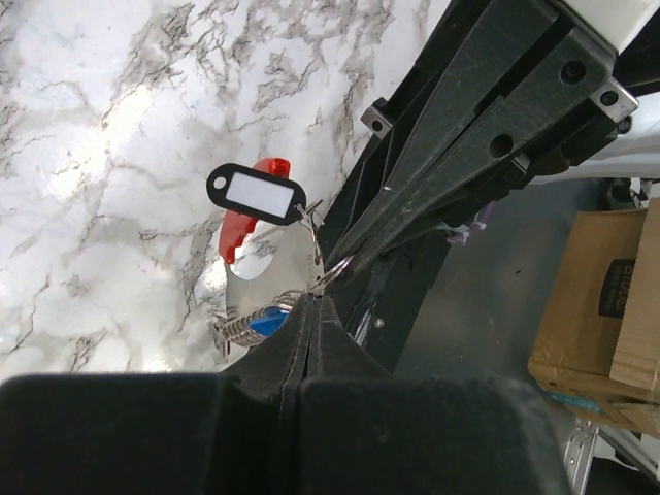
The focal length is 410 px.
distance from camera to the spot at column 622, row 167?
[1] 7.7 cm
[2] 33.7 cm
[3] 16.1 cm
2
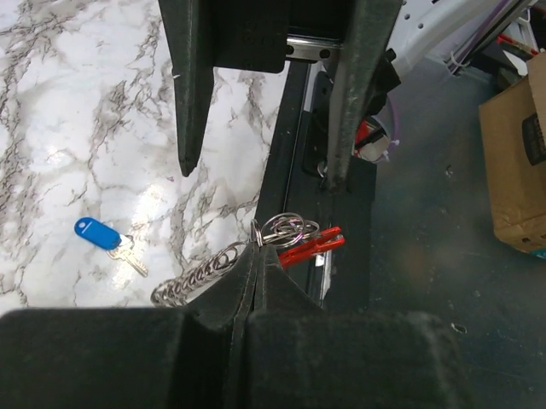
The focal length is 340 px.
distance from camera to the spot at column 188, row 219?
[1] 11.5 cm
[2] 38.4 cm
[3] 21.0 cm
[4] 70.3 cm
2
